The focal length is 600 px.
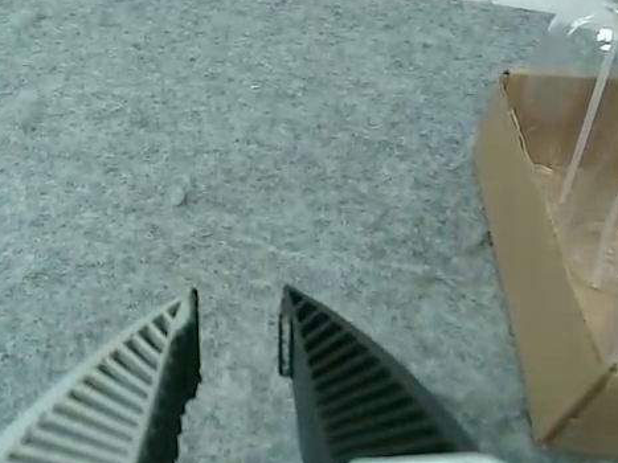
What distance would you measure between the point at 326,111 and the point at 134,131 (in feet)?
0.39

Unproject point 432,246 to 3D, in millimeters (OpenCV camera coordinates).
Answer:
(63, 8, 311)

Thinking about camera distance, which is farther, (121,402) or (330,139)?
(330,139)

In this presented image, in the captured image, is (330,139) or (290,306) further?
(330,139)

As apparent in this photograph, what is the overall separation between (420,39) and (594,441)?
304mm

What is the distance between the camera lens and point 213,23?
426 millimetres

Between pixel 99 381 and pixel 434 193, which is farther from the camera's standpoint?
pixel 434 193

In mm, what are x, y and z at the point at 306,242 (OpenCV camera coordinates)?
(-1, 6, 302)

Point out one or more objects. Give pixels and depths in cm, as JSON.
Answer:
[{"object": "grey counter", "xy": [41, 151], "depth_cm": 33.1}]

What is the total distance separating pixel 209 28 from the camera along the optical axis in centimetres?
42.2

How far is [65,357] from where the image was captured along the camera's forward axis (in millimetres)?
249

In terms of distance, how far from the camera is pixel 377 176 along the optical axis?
34.2 centimetres

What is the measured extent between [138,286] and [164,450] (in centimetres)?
18.4

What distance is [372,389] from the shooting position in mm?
101

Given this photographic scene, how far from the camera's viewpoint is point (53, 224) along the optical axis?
29.7 centimetres

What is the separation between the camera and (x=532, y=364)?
25.1cm

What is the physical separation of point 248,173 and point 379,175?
75 mm

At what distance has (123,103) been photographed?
360mm
